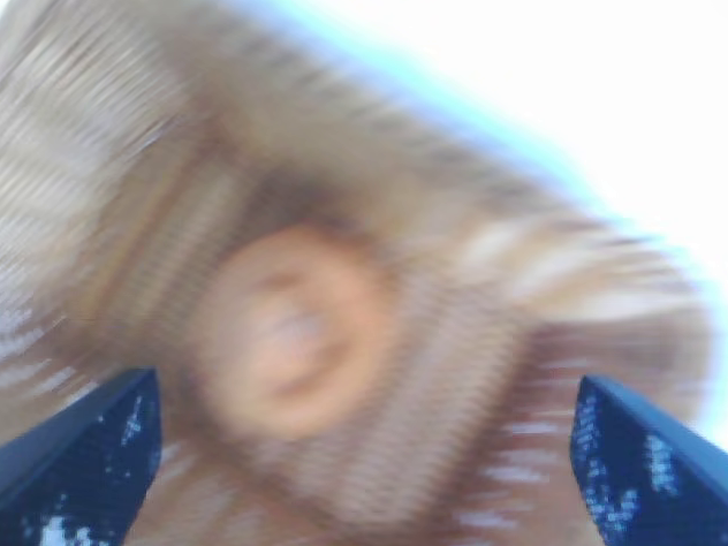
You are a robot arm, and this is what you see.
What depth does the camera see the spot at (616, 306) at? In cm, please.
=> 29.9 cm
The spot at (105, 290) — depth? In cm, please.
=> 30.7 cm
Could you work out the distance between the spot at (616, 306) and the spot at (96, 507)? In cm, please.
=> 26.6 cm
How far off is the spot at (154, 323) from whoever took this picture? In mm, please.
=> 306 mm
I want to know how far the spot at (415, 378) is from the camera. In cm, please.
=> 29.9 cm
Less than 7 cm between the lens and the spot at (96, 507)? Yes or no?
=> No
